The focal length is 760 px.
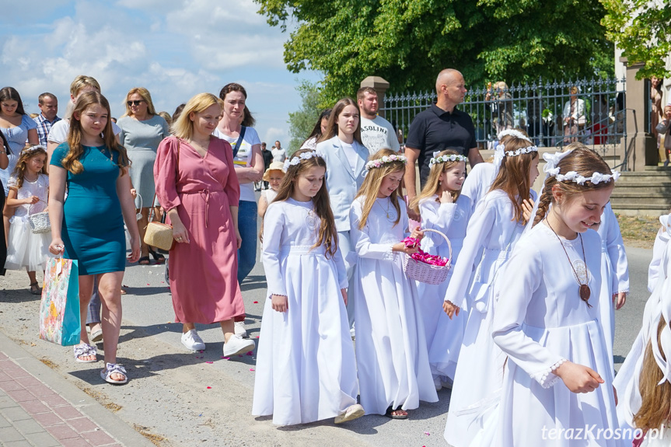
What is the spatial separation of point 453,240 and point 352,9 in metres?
22.3

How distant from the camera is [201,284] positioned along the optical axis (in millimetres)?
6348

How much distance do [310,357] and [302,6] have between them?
88.7ft

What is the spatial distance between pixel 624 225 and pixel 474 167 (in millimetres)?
9645

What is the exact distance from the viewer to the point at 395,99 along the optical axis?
19125mm

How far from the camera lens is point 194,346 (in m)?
6.62

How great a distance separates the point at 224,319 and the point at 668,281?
13.3ft

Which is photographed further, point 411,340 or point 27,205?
point 27,205

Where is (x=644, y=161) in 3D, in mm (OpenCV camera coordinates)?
(7044, -1416, 17328)

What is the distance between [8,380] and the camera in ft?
18.5

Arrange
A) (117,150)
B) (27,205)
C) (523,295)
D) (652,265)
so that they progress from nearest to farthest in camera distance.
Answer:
(523,295) → (652,265) → (117,150) → (27,205)

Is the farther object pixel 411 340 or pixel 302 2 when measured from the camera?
pixel 302 2

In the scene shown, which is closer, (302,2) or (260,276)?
(260,276)

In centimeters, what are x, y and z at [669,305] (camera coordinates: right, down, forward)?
(121, 30, 276)

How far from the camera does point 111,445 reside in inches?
174

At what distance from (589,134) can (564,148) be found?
1365cm

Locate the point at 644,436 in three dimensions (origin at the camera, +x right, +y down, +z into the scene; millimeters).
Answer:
(1132, 779, 2785)

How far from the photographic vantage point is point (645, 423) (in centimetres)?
269

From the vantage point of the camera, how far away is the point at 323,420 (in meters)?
4.91

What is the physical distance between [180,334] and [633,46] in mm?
10697

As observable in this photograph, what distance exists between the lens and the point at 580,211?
3.13m

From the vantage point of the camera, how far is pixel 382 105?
1877cm

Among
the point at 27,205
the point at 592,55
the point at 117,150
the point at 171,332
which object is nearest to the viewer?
the point at 117,150
